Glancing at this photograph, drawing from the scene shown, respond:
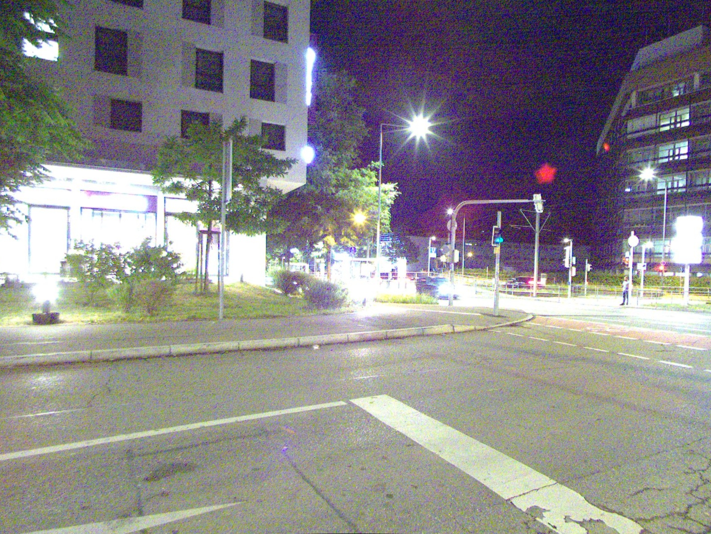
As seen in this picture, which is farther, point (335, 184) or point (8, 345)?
point (335, 184)

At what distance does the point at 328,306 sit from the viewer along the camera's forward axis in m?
11.7

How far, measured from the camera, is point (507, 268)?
71435mm

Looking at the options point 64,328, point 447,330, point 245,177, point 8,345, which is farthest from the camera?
point 245,177

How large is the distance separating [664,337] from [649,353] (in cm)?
275

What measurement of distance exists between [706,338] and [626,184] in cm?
5807

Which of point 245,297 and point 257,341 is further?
point 245,297

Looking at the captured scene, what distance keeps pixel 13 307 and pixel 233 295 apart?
5808 millimetres

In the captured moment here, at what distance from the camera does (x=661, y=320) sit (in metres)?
14.2

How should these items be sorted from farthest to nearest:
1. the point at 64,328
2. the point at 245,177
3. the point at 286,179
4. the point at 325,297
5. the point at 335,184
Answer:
the point at 335,184 > the point at 286,179 > the point at 245,177 > the point at 325,297 > the point at 64,328

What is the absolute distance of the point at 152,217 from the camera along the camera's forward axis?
771 inches

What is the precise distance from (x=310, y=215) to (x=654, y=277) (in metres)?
42.8

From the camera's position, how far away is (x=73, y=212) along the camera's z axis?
18166 millimetres

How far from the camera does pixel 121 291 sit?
30.8 ft

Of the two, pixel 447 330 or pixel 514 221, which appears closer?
pixel 447 330

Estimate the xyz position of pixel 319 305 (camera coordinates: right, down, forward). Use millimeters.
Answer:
(-976, 1008, 11885)

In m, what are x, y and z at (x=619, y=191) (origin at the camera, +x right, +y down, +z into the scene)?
(35.43, -9.78, 58.83)

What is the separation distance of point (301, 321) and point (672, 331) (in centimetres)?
965

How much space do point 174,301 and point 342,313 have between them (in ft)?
15.2

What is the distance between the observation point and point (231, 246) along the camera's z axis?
2087 centimetres

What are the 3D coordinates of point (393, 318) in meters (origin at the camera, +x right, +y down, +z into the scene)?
(0.91, 1.19, 10.39)

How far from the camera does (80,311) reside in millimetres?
9136

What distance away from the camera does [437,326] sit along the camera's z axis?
10335 mm
